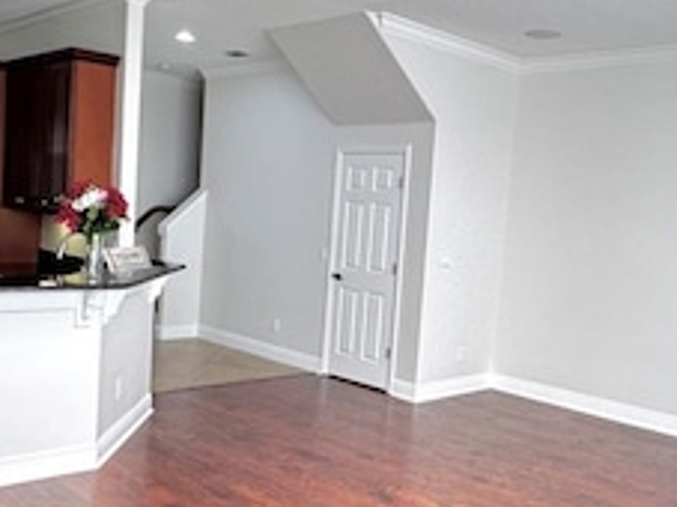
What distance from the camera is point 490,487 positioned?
14.2 ft

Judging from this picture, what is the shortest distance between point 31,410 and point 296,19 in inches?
123

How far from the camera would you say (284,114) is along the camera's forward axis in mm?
7392

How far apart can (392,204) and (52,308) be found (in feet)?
10.1

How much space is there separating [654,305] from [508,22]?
2264 millimetres

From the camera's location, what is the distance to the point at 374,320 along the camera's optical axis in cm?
657

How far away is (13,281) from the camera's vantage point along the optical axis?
13.9ft

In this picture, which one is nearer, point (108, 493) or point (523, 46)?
point (108, 493)

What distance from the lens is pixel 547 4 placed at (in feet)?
15.5

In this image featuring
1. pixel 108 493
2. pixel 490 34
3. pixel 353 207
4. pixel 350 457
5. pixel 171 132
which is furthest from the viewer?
pixel 171 132

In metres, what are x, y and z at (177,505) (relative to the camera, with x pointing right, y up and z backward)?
(-0.76, -1.21, -3.82)

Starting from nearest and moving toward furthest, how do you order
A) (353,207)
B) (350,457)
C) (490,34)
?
(350,457), (490,34), (353,207)

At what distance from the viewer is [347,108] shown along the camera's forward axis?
6.51 metres

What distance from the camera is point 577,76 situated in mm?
6198

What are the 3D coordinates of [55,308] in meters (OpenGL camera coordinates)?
(-1.43, -0.29, -4.11)

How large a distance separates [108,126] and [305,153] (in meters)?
2.29

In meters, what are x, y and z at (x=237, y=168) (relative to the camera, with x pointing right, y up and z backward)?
(-0.98, 0.82, -7.93)

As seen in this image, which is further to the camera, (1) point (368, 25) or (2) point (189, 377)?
(2) point (189, 377)

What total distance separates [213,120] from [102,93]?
299 centimetres

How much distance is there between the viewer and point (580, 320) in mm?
6136

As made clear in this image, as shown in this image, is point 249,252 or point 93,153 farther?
point 249,252

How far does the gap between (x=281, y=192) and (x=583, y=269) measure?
2838 millimetres

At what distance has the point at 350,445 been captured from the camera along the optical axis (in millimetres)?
4958
